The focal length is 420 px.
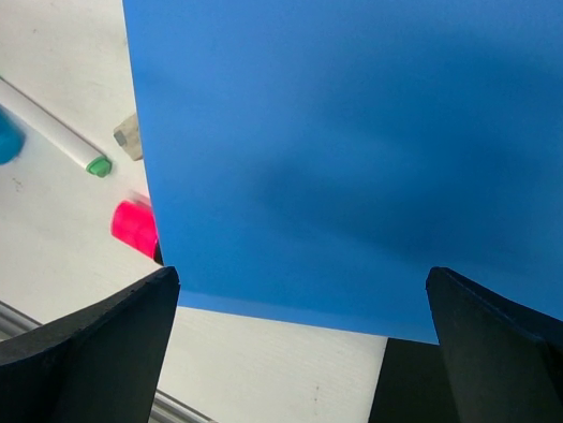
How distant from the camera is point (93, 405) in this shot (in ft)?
0.305

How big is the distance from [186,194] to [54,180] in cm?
12.3

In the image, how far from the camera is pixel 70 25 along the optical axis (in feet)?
0.773

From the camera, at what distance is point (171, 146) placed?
0.671ft

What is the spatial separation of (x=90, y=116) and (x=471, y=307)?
0.229 meters

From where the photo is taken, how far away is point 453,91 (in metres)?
0.154

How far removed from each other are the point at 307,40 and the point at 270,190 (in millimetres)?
66

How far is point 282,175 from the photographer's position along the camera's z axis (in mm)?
190

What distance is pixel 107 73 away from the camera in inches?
9.27

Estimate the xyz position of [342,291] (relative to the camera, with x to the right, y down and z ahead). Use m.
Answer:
(0.030, 0.038, 0.202)

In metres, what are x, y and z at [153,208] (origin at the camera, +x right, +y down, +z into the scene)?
(-0.065, -0.001, 0.221)

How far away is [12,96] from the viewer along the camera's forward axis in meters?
0.265

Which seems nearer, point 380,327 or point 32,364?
point 32,364

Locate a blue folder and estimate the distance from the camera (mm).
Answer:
(387, 113), 165 mm

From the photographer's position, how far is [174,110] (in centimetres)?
19.7

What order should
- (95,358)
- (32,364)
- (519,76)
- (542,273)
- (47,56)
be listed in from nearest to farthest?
(32,364) → (95,358) → (519,76) → (542,273) → (47,56)

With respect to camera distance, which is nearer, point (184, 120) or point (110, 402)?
point (110, 402)

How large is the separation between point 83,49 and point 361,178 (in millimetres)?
172
